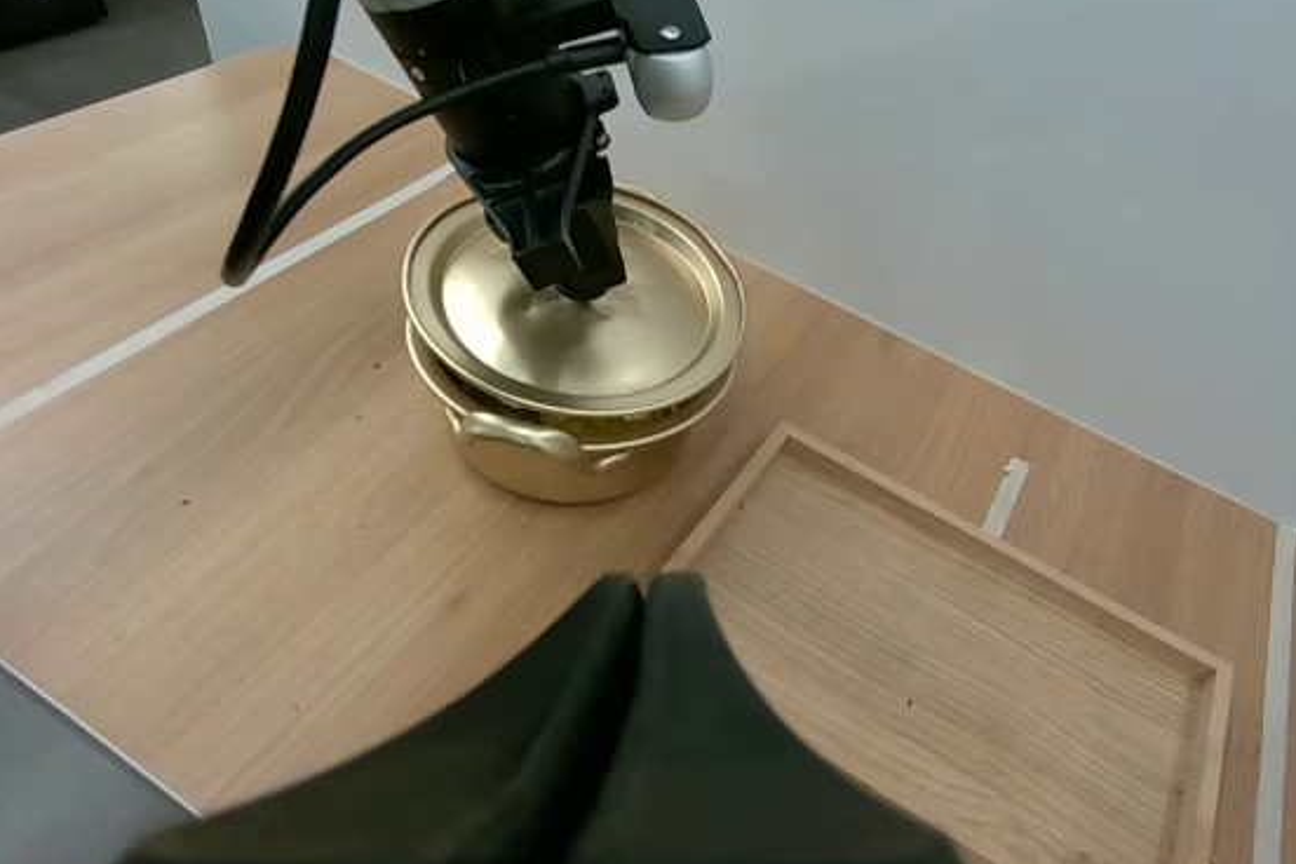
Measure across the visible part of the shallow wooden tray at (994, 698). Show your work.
Physical size ≈ 25.9 cm
Edge pixels: (680, 551), (1210, 844)
Size in the image = √((1210 − 680)² + (844 − 551)²) = 606 px
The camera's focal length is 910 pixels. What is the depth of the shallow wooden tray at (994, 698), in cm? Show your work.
Depth = focal length × physical size / size in the image = 910 × 25.9 / 606 = 38.9 cm
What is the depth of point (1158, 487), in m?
0.567
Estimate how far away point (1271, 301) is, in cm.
49.4
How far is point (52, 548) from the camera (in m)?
0.396
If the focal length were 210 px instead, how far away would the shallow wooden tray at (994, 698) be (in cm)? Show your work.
Depth = focal length × physical size / size in the image = 210 × 25.9 / 606 = 9.0 cm
